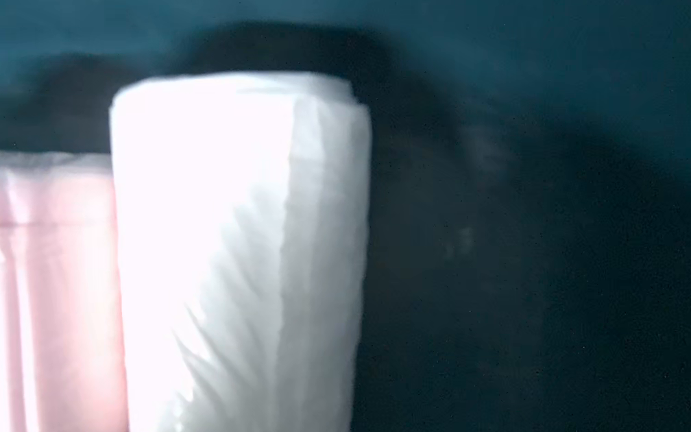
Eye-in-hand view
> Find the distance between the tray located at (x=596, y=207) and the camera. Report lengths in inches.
3.8 inches.
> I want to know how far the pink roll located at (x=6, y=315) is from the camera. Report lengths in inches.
2.6 inches.
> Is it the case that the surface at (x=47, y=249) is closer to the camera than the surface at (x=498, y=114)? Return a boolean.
True
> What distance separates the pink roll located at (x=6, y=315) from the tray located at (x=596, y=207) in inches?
4.1 inches.
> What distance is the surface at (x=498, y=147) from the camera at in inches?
3.8 inches.
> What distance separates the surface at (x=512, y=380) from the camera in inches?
4.0 inches.
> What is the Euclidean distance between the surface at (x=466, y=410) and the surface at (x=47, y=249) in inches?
3.5 inches.
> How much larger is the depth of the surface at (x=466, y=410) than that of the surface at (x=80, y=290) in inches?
1.2 inches.
